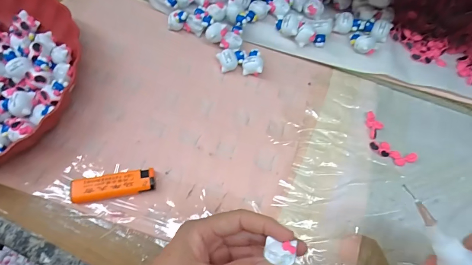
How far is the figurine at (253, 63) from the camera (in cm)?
38.2
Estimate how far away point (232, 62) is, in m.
0.371
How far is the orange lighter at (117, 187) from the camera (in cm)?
31.5
